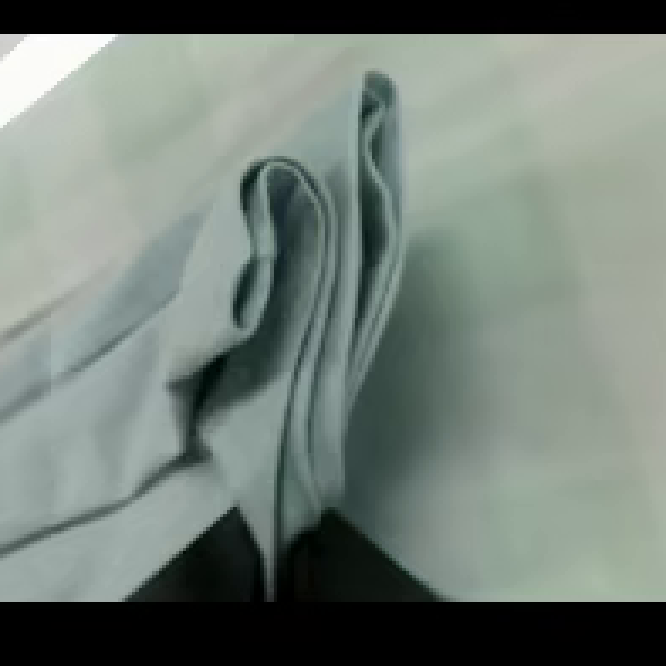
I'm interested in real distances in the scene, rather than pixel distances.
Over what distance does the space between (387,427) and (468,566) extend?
0.041 metres

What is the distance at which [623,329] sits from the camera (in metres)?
0.181

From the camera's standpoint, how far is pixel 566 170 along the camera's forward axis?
7.14 inches

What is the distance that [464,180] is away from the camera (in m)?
0.193

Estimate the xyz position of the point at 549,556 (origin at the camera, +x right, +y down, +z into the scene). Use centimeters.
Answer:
(5.2, 5.4, 19.0)

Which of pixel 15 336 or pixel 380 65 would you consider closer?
pixel 380 65

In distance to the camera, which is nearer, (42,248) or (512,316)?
(512,316)

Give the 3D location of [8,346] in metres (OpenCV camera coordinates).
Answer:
(-0.121, 0.005, 0.282)

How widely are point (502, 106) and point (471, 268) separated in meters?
0.038

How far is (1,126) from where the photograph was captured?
0.266m

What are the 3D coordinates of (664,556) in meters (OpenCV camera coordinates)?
(0.074, 0.050, 0.178)

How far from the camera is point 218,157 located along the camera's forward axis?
0.225 meters

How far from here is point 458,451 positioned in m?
0.202

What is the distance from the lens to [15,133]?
26.4 centimetres

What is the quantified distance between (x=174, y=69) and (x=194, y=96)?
0.011m

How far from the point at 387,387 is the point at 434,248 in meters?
0.039

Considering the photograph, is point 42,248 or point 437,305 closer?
point 437,305

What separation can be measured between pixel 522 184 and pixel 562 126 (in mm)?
15

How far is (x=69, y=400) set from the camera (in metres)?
0.268

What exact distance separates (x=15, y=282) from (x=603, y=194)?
0.198m

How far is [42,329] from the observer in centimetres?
27.4
